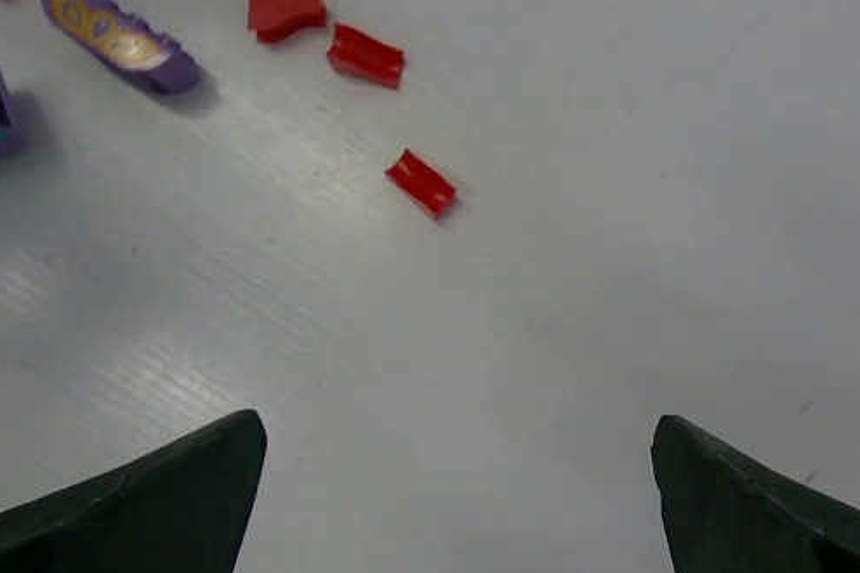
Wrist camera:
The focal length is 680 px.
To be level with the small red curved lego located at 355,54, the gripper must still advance 22.0 centimeters.
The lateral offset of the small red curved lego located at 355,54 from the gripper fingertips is 5.4 centimeters to the left.
